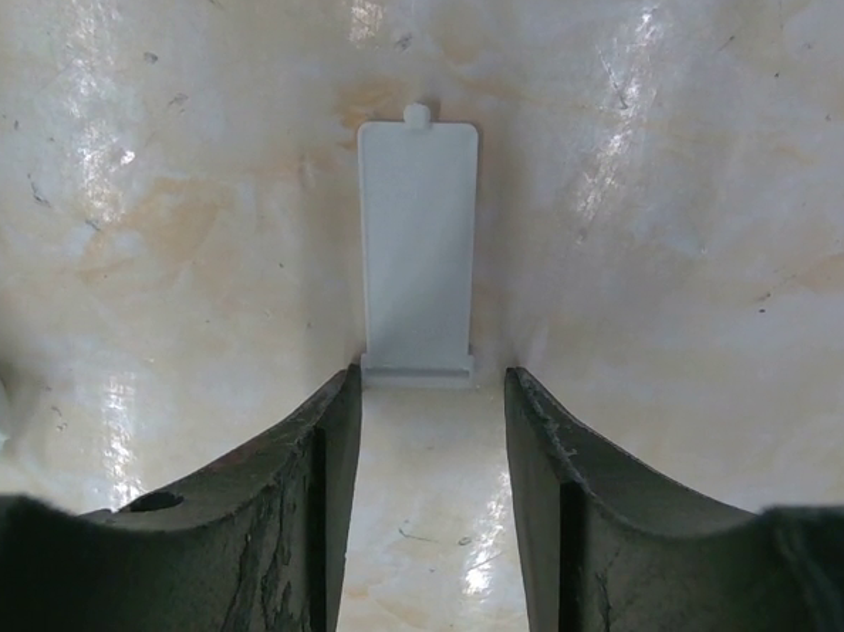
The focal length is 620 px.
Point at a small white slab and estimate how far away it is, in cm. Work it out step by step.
Position in the image: (415, 152)
Endpoints: (364, 245), (472, 245)
Span in the image = 472 - 364 = 108 px
Physical span: about 2.3 cm
Depth = focal length * physical span / span in the image = 620 * 2.3 / 108 = 13.2 cm
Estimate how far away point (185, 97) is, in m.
0.119
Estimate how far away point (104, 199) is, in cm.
12.9
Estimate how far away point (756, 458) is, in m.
0.163
